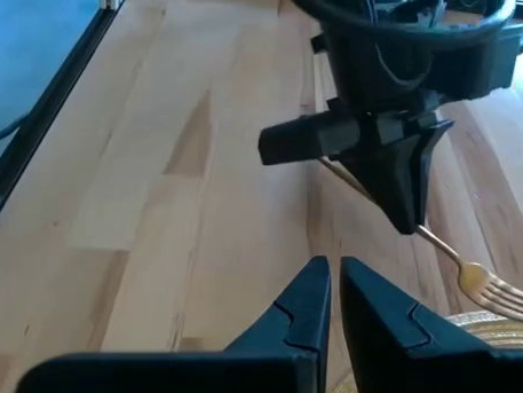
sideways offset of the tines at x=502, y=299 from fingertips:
5.3 inches to the right.
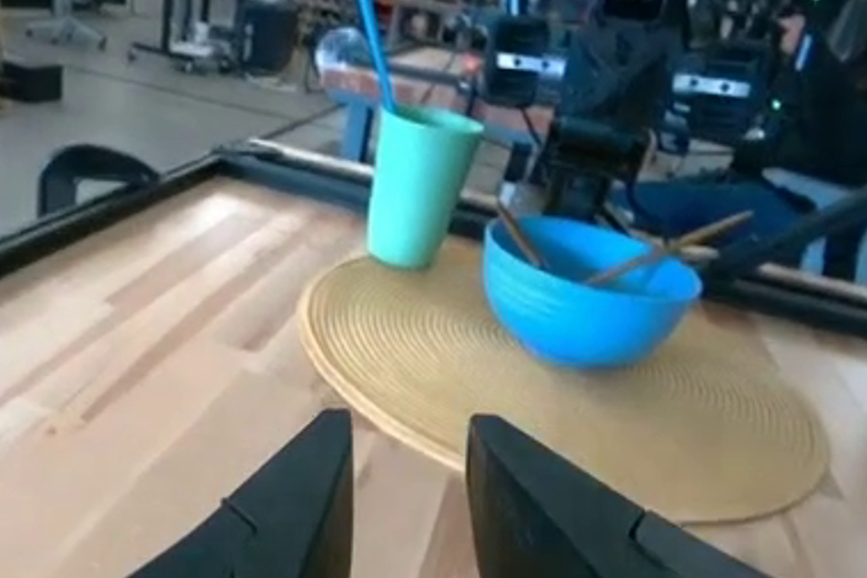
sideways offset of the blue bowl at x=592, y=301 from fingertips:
5.4 inches to the right.
